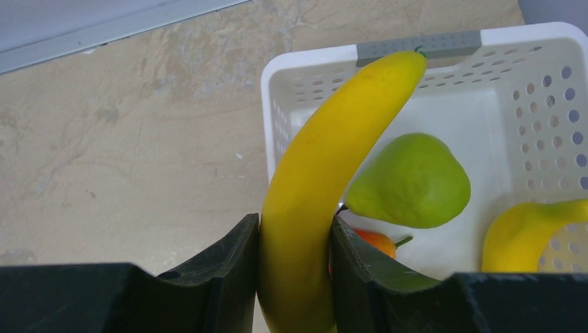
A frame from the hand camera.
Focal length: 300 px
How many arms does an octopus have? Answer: An octopus has eight arms.
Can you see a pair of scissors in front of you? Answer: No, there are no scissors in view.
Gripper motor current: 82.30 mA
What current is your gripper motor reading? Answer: 82.30 mA
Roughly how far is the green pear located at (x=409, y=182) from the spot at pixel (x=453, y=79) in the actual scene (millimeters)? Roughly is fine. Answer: approx. 101 mm
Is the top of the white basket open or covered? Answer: The top of the white basket is open.
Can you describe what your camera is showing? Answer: A long yellow banana-shaped object is between two dark gripper fingers, above a white basket with a green pear-shaped item and other colourful produce-like items, on a worn beige surface.
